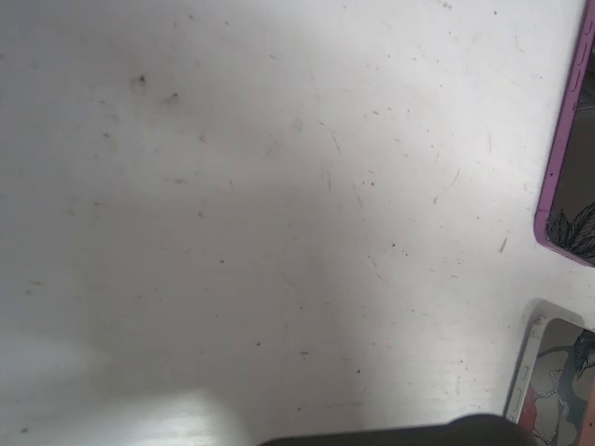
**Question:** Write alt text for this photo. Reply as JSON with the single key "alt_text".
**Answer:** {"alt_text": "A scuffed white surface with two phone-like objects partly in view at the right and a dark shape along the bottom edge."}

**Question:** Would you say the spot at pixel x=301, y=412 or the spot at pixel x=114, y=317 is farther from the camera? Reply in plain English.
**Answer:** Comparing the spot at pixel x=301, y=412 with the spot at pixel x=114, y=317, the object at greater depth is the spot at pixel x=301, y=412.

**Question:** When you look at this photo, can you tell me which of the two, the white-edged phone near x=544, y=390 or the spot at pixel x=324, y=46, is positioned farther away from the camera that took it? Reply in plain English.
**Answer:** Between the white-edged phone near x=544, y=390 and the spot at pixel x=324, y=46, the object deeper in the scene is the white-edged phone near x=544, y=390.

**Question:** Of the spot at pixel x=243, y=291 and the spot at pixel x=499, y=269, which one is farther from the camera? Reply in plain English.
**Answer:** Between the spot at pixel x=499, y=269 and the spot at pixel x=243, y=291, the object deeper in the scene is the spot at pixel x=499, y=269.

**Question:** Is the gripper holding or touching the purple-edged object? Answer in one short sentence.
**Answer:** No, nothing is gripping or touching the visible part of the purple-edged object.

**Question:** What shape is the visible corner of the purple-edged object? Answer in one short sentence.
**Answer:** Its visible corner is rounded.

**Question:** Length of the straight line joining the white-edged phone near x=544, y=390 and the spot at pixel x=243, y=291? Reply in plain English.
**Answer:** A straight line from the white-edged phone near x=544, y=390 to the spot at pixel x=243, y=291 would be 17.3cm long.

